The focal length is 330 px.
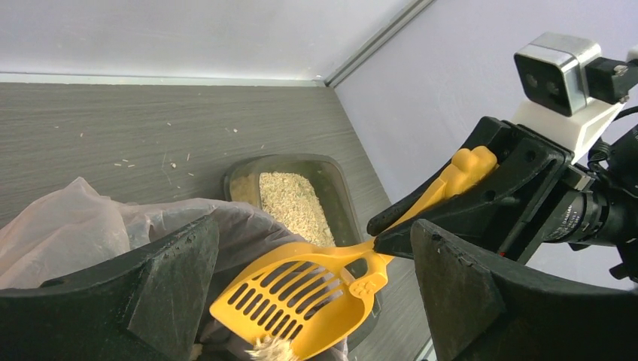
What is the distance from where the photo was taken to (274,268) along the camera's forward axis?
0.24 m

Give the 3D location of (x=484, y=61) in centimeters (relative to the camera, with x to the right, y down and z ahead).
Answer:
(36.9, -27.1, 72.0)

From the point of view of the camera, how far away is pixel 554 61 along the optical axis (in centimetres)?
18.0

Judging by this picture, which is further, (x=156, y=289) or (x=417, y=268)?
(x=417, y=268)

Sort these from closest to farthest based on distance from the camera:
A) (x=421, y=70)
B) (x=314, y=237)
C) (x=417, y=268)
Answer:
(x=417, y=268) → (x=314, y=237) → (x=421, y=70)

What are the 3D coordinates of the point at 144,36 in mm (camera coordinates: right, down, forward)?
(-270, -226, 498)

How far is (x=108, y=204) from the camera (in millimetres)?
216

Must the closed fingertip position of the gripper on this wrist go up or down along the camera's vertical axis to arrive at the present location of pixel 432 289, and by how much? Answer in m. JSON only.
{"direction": "down", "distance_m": 0.022}

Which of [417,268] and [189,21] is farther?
[189,21]

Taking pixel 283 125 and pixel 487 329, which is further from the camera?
pixel 283 125

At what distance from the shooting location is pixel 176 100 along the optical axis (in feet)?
1.93

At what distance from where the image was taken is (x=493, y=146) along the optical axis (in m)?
0.21

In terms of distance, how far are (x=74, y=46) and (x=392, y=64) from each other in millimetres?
679

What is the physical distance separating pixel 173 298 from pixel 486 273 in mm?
92

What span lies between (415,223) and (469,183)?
0.297 feet

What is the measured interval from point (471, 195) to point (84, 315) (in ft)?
0.66

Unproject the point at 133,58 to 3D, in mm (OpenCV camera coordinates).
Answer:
(-304, -204, 528)

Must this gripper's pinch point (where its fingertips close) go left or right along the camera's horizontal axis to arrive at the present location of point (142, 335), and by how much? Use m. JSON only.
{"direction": "left", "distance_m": 0.044}

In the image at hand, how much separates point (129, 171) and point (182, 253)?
447 millimetres

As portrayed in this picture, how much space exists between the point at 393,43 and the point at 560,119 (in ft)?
2.36

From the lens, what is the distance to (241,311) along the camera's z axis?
0.860 ft

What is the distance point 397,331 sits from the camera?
71.5cm

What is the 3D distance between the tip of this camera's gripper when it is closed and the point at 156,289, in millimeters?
73

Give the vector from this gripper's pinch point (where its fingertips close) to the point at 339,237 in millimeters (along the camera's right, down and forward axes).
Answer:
(46, 96, 526)

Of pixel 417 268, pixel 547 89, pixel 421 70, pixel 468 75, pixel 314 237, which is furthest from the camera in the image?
pixel 421 70

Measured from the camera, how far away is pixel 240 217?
0.28 meters

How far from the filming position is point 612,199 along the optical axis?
22.5 cm
